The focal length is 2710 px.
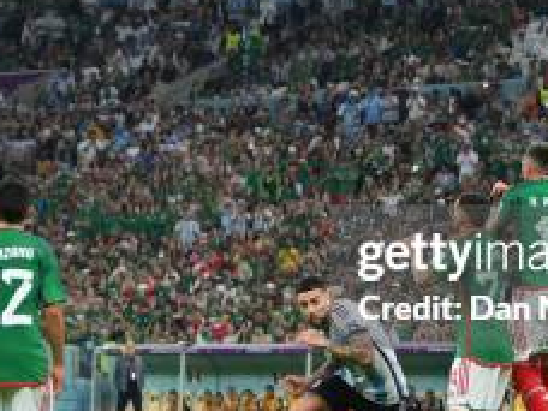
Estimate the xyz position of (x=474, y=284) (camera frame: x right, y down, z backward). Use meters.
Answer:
(1.50, 0.59, -20.43)

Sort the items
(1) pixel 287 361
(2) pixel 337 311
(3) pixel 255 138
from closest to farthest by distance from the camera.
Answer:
(2) pixel 337 311 < (1) pixel 287 361 < (3) pixel 255 138

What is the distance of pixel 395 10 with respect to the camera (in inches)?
2452

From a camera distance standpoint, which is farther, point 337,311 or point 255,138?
point 255,138

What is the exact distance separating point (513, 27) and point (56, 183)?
10.4 metres

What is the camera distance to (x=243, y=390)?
48.8 m

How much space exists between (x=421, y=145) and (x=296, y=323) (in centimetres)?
601

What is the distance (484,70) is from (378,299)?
1158 cm

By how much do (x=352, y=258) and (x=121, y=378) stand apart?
4823 millimetres

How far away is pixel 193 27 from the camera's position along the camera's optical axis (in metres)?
66.6

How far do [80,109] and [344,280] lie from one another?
16.6 m

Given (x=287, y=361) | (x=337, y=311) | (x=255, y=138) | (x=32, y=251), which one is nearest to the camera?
(x=32, y=251)

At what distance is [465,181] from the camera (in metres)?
50.8

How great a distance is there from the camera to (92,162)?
59850 millimetres

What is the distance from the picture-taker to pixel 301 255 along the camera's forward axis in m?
51.0

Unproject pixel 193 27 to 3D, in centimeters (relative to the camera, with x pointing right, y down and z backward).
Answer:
(-198, -437, -6661)

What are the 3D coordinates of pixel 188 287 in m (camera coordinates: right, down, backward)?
(-1.65, 1.58, -52.56)

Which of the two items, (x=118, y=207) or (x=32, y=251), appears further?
(x=118, y=207)

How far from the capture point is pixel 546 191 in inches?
803

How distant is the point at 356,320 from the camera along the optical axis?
71.5 ft

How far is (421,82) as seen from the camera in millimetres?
57400

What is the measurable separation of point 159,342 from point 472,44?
38.2 feet

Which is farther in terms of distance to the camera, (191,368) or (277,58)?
(277,58)
